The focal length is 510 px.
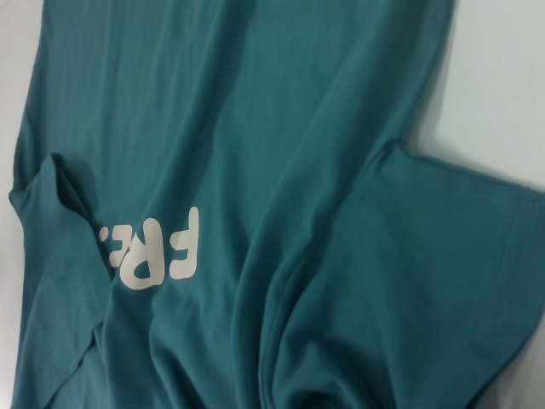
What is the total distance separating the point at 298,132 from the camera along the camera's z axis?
11.41 inches

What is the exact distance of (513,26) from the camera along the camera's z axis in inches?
8.39

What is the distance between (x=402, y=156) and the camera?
0.238 metres

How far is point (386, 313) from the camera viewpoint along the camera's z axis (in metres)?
0.232

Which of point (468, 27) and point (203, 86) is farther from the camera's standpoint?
point (203, 86)

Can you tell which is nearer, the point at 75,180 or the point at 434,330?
the point at 434,330

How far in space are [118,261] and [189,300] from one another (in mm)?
107

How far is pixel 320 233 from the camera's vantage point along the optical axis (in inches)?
10.33

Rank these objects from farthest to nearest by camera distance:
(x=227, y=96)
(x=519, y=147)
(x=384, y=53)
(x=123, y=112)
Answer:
1. (x=123, y=112)
2. (x=227, y=96)
3. (x=384, y=53)
4. (x=519, y=147)

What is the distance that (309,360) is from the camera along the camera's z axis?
0.832ft

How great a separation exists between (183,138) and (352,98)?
131 mm

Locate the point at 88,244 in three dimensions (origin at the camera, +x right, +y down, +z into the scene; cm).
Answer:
(-16.1, 3.2, 44.6)

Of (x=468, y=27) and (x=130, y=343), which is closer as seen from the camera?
(x=468, y=27)

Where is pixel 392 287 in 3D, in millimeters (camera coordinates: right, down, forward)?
(52, 36, 232)

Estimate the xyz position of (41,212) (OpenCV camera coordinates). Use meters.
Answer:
(-0.234, 0.005, 0.517)

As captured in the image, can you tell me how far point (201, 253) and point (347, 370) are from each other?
13.1cm

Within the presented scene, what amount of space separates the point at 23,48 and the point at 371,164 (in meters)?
0.595

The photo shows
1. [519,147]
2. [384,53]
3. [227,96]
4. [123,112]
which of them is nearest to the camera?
[519,147]

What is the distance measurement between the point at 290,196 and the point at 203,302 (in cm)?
9.7

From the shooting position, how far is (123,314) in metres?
0.368

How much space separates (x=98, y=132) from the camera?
471 millimetres

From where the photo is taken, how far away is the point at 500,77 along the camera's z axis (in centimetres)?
21.4

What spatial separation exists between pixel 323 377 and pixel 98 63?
38.0cm
